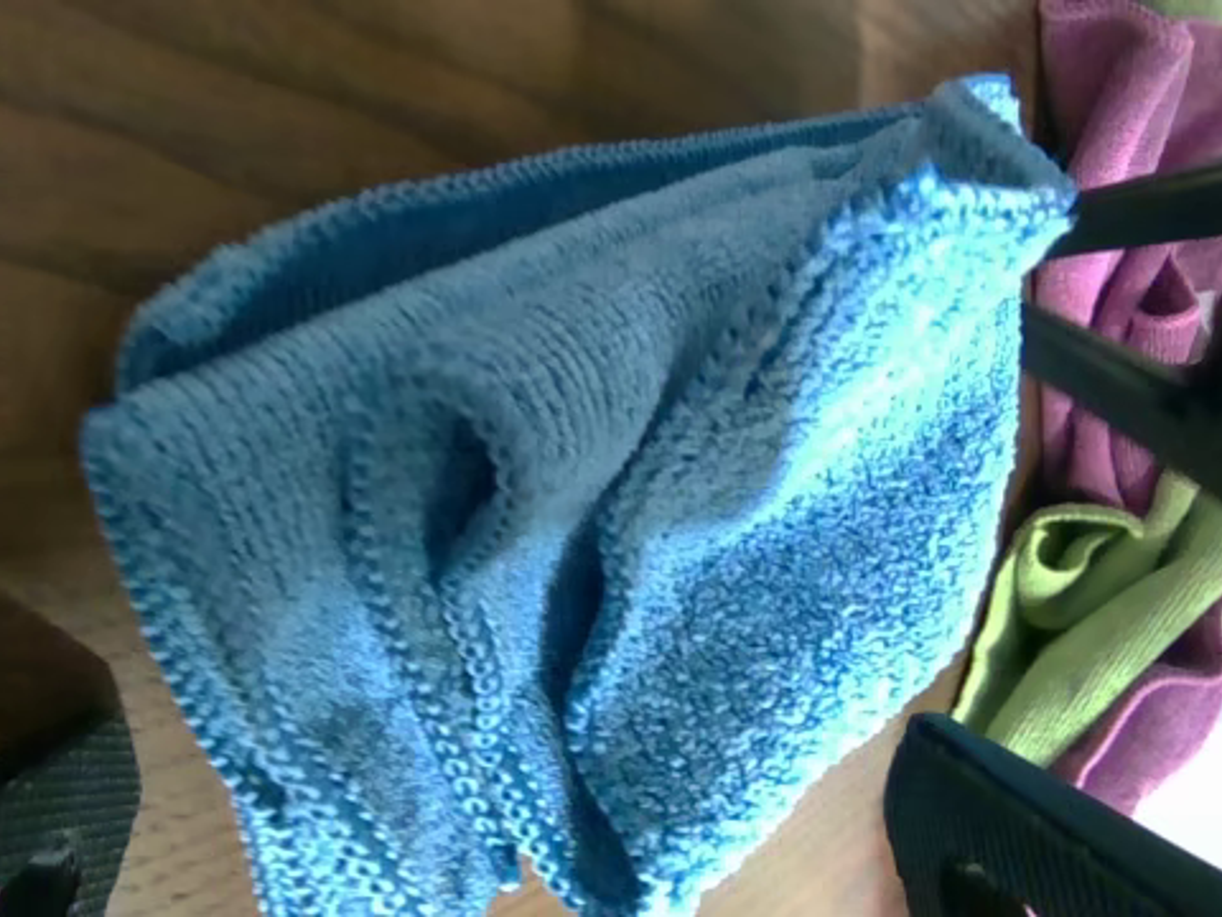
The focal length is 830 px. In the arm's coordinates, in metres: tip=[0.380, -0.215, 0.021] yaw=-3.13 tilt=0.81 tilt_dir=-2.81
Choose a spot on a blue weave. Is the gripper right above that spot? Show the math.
Blue weave: pixel (551, 441)
Where the gripper would land: (494, 751)
Offset right in the image ≈ 0.000 m
Offset up in the image ≈ 0.038 m
Image right, in the arm's axes = (cos(yaw), sin(yaw)) = (cos(-3.13), sin(-3.13)) = (-1.000, -0.012)
Image up, in the arm's axes = (-sin(yaw), cos(yaw)) = (0.012, -1.000)
Move = offset right × image right + offset up × image up = 0.000 × (-1.000, -0.012) + 0.038 × (0.012, -1.000) = (0.000, -0.038) m
New position = tip + move = (0.380, -0.215) + (0.000, -0.038) = (0.380, -0.253) m
Length of the move = √(0.000² + (-0.038)²) = 0.038 m
Lined up (within 0.02 m)? 0.038 ≥ 0.02, so no
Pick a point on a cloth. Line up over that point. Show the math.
Cloth: pixel (1111, 576)
Where the gripper would land: (494, 751)
Offset right in the image ≈ 0.332 m
Offset up in the image ≈ -0.064 m (measured parallel to the ground, though from here the point appears above the landing spot)
Image right, in the arm's axes = (cos(yaw), sin(yaw)) = (cos(-3.13), sin(-3.13)) = (-1.000, -0.012)
Image up, in the arm's axes = (-sin(yaw), cos(yaw)) = (0.012, -1.000)
Move = offset right × image right + offset up × image up = 0.332 × (-1.000, -0.012) + (-0.064) × (0.012, -1.000) = (-0.333, 0.060) m
New position = tip + move = (0.380, -0.215) + (-0.333, 0.060) = (0.047, -0.155) m
Length of the move = √((-0.333)² + 0.060²) = 0.338 m
Lined up to begin with (within 0.02 m)? 0.338 ≥ 0.02, so no
